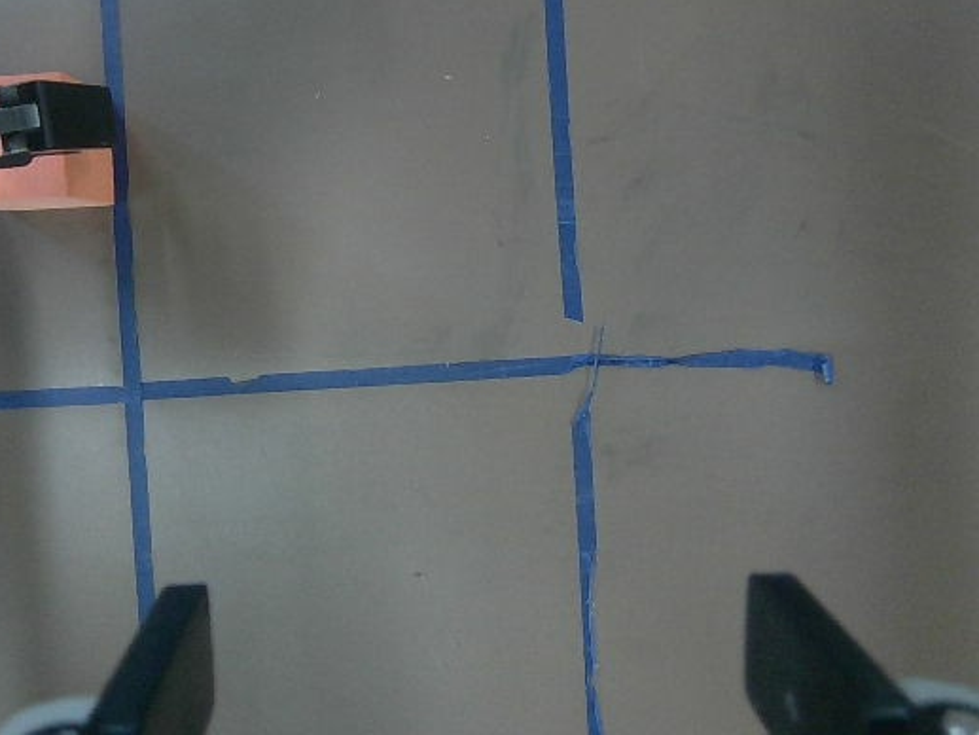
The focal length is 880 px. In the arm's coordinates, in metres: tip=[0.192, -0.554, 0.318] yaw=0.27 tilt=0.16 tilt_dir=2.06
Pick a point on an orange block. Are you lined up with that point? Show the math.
Orange block: pixel (59, 180)
Spot straight below the gripper: (456, 419)
Offset right in the picture ≈ -0.191 m
Offset up in the picture ≈ 0.124 m
Picture right, in the arm's axes = (cos(yaw), sin(yaw)) = (cos(0.27), sin(0.27)) = (0.964, 0.267)
Picture up, in the arm's axes = (-sin(yaw), cos(yaw)) = (-0.267, 0.964)
Move = offset right × picture right + offset up × picture up = -0.191 × (0.964, 0.267) + 0.124 × (-0.267, 0.964) = (-0.217, 0.069) m
Goal = tip + move = (0.192, -0.554) + (-0.217, 0.069) = (-0.025, -0.485) m
Distance to move = √((-0.217)² + 0.069²) = 0.228 m
Lined up (within 0.02 m)? 0.228 ≥ 0.02, so no
